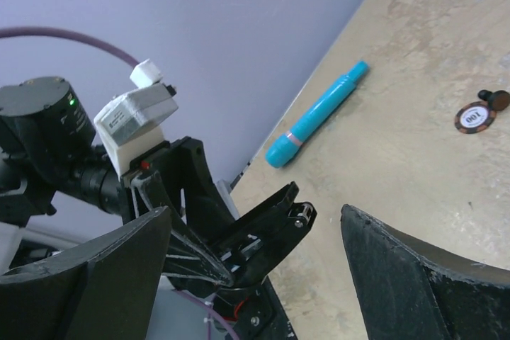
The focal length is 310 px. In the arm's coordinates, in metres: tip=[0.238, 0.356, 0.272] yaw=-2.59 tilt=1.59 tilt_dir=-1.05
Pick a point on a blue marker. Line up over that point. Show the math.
Blue marker: pixel (282, 150)
Where the gripper would land: (475, 338)
Offset right in the image ≈ -0.146 m
Offset up in the image ≈ 0.337 m
Image right, in the arm's axes = (cos(yaw), sin(yaw)) = (cos(-2.59), sin(-2.59)) = (-0.852, -0.524)
Image up, in the arm's axes = (-sin(yaw), cos(yaw)) = (0.524, -0.852)
Move = offset right · image right + offset up · image up = -0.146 · (-0.852, -0.524) + 0.337 · (0.524, -0.852) = (0.301, -0.211) m
Target = tip + move = (0.238, 0.356) + (0.301, -0.211) = (0.539, 0.145) m
Length of the move = √(0.301² + (-0.211)²) = 0.368 m
Lined up before moving (within 0.02 m)? 0.368 ≥ 0.02, so no
